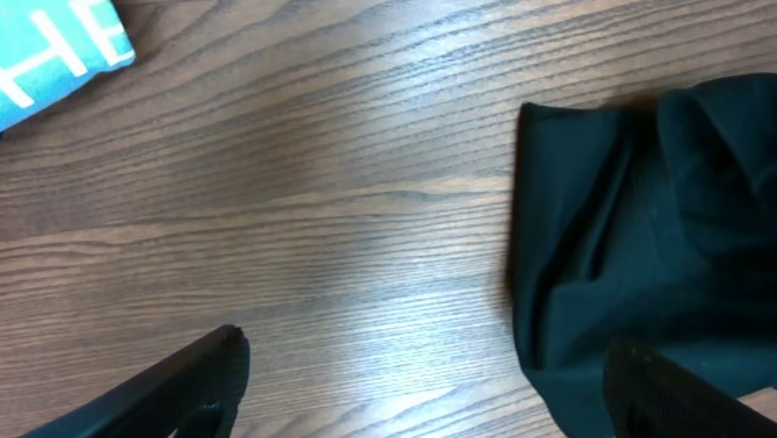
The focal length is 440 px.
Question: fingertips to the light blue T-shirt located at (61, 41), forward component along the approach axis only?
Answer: 0.126 meters

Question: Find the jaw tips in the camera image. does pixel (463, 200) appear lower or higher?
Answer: Higher

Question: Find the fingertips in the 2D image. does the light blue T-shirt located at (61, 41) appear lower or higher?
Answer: Higher

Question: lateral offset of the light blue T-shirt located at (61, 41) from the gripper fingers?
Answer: Left: 0.157 meters

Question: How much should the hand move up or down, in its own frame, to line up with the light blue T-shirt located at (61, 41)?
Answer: Up: 0.049 meters

